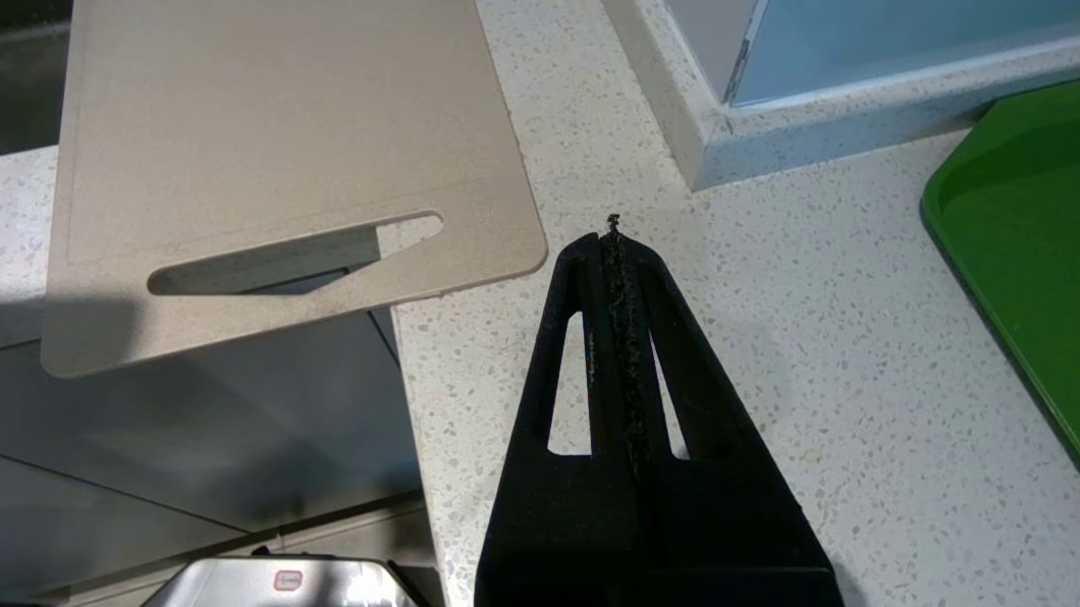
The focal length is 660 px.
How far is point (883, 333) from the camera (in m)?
0.333
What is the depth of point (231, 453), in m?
0.683
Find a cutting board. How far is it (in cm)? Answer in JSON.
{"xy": [287, 113], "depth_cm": 36.4}
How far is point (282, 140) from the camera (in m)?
0.358
